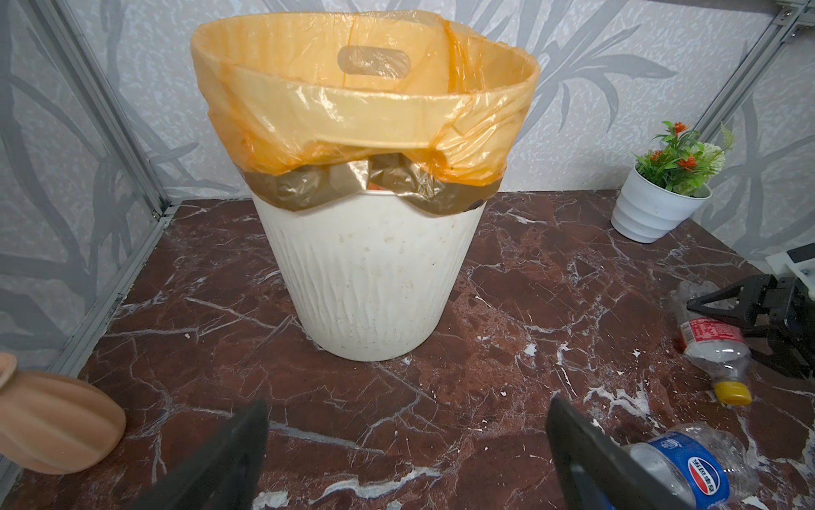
### If the robot's other arm moved the terracotta vase at x=72, y=423 into line with this gripper, toward which side of the image would it move it?
right

### Would the blue label at x=703, y=471 need to be nudged right or left to be horizontally centred in the image?
left

